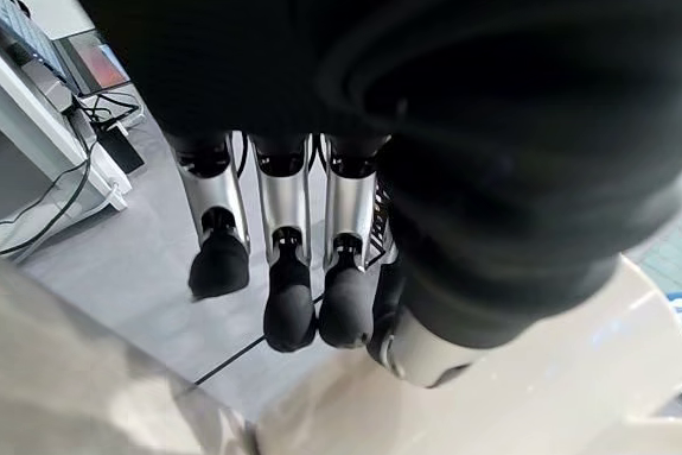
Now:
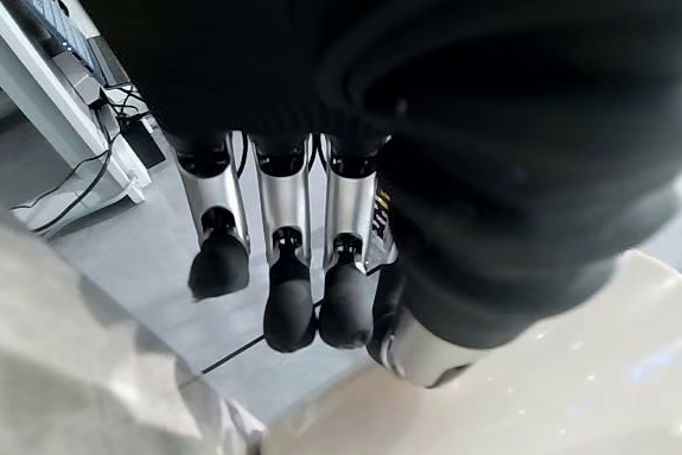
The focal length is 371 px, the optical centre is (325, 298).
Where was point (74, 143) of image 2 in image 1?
[51, 154]
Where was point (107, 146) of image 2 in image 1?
[85, 156]
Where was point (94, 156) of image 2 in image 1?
[73, 166]
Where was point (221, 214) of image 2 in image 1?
on the gripper
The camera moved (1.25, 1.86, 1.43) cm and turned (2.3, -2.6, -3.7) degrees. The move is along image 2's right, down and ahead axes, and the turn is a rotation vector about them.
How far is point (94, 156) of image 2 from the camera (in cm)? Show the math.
Same point in image 1: (73, 166)
Lens distortion: small
Corrected for the turn = (73, 166) rotated by (-2.3, 2.6, 3.7) degrees = (108, 171)
Parallax in y = 171 - 156 = 15 px
Pixels from centre = 171 - 298 = -127 px
Depth = (focal length * move down - pixels from centre * move ahead) / parallax = (371 * 1.86 - (-127) * 1.43) / 15 = (690.06 - (-181.61)) / 15 = 871.67 / 15 = 58.1 cm
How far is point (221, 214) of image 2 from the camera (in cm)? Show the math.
Same point in image 1: it moves with the camera, so can't triangulate
Depth ~ 14.1 cm
